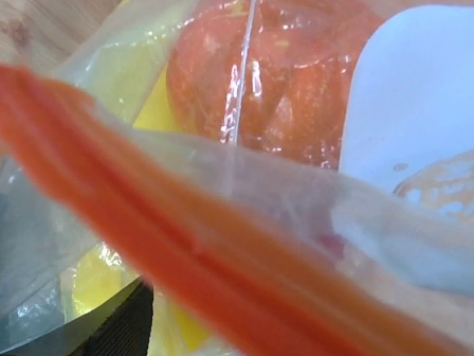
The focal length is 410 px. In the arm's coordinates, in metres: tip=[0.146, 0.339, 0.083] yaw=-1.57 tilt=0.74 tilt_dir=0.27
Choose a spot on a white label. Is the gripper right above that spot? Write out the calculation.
White label: pixel (466, 121)
Where the gripper would land: (254, 258)
Error right in the picture ≈ 0.092 m
Error up in the picture ≈ 0.064 m
Picture right, in the arm's axes = (cos(yaw), sin(yaw)) = (cos(-1.57), sin(-1.57)) = (0.001, -1.000)
Picture up, in the arm's axes = (-sin(yaw), cos(yaw)) = (1.000, 0.001)
Move = error right × picture right + error up × picture up = 0.092 × (0.001, -1.000) + 0.064 × (1.000, 0.001) = (0.064, -0.092) m
Target = tip + move = (0.146, 0.339) + (0.064, -0.092) = (0.210, 0.247) m
Length of the move = √(0.064² + (-0.092)²) = 0.112 m
Lined up (within 0.02 m)? 0.112 ≥ 0.02, so no
